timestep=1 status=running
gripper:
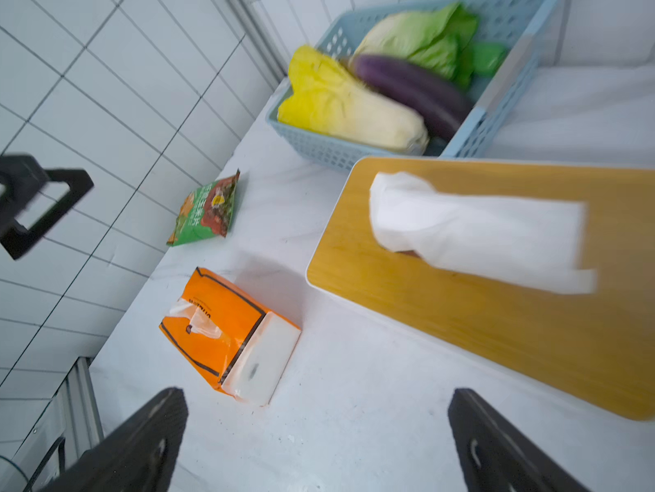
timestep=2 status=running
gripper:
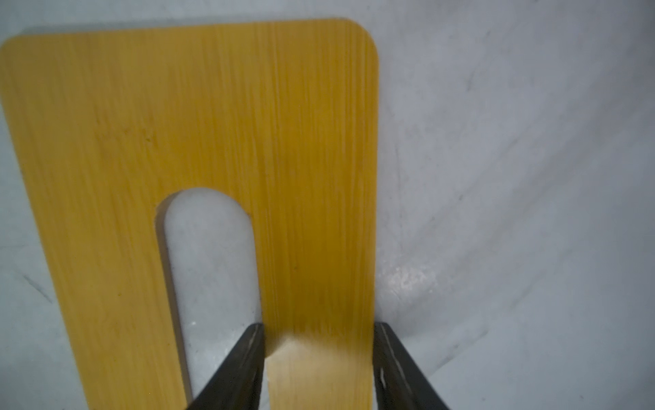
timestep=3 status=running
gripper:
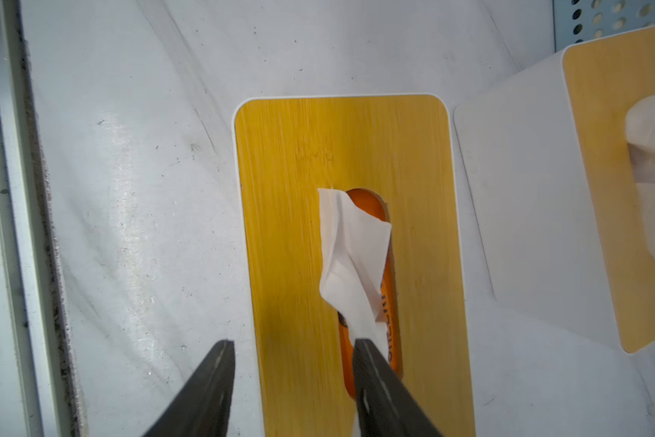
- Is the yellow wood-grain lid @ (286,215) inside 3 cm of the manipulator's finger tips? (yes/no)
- No
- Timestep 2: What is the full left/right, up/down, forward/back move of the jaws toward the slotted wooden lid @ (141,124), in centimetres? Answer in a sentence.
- The slotted wooden lid @ (141,124) is 6.1 cm left, 7.6 cm up and 1.8 cm forward.
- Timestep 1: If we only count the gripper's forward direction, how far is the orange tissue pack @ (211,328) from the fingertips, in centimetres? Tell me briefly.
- 15.8 cm from the fingertips.
